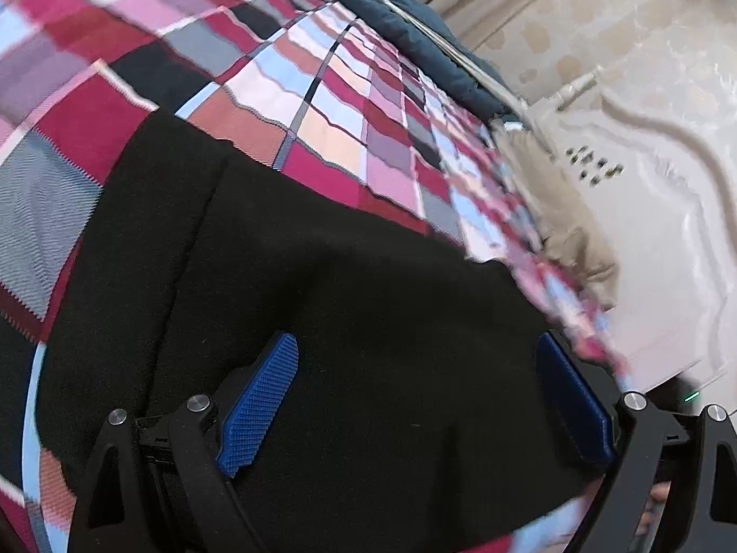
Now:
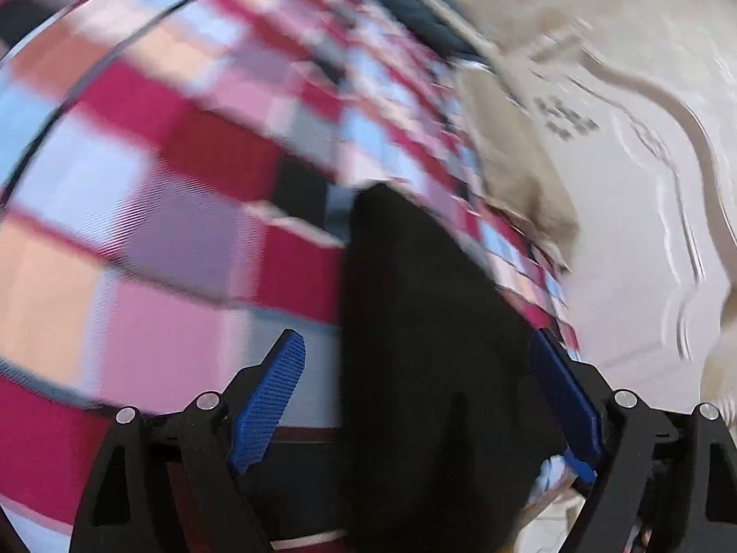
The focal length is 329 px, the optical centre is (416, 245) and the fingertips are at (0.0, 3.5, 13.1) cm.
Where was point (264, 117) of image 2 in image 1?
[413, 202]
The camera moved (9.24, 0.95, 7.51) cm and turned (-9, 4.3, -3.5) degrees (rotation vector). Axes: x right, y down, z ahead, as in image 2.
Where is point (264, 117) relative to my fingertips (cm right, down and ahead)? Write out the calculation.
Same point in image 1: (413, 202)
Lens distortion: too large to triangulate
Depth by eye ≈ 21.5 cm
Right of the camera ≈ -11.4 cm
Down from the camera ≈ -9.7 cm
Offset = (right, down, depth) - fingertips = (-11.4, -9.7, 21.5) - (0.0, 3.5, 13.1) = (-11.4, -13.2, 8.4) cm
Would the fingertips close on that exact spot? no
